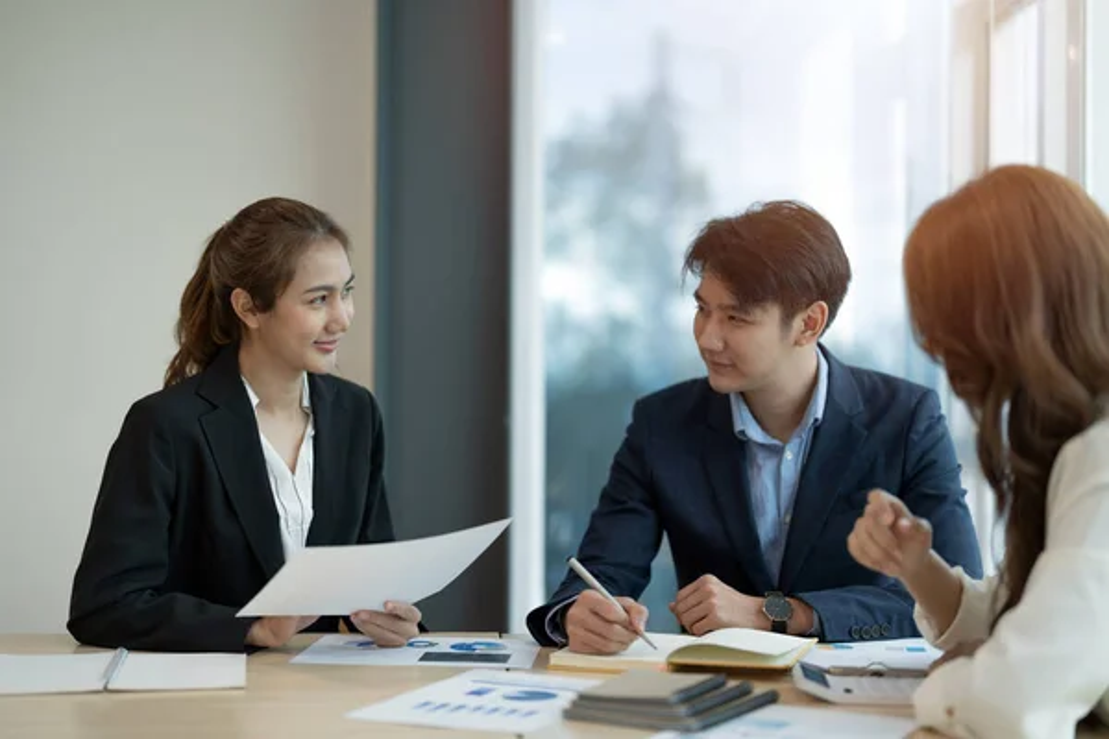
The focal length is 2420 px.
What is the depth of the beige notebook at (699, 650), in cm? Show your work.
Edges: (555, 651), (813, 648)
Real span ≈ 28.8 cm
Span in the image = √((813 - 555)² + (651 - 648)²) = 258 px
Distance from the camera = focal length · real span / span in the image = 2420 · 28.8 / 258 = 270.1 cm
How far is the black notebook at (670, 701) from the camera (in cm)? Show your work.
Edges: (578, 693), (771, 704)
Real span ≈ 19.7 cm
Span in the image = √((771 - 578)² + (704 - 693)²) = 193 px
Distance from the camera = focal length · real span / span in the image = 2420 · 19.7 / 193 = 247.0 cm
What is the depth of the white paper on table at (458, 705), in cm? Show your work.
Edges: (349, 716), (596, 682)
Real span ≈ 26.3 cm
Span in the image = √((596 - 349)² + (716 - 682)²) = 249 px
Distance from the camera = focal length · real span / span in the image = 2420 · 26.3 / 249 = 255.6 cm
